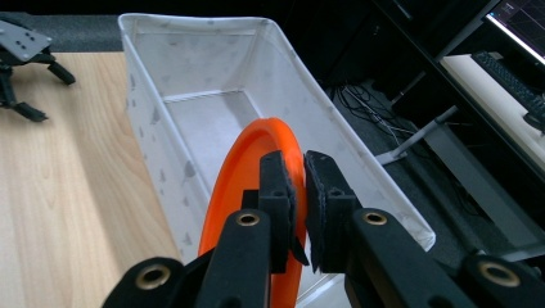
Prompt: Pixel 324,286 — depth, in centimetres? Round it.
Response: About 47 centimetres

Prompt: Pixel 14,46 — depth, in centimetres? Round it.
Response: About 41 centimetres

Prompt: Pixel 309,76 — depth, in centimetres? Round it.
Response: About 49 centimetres

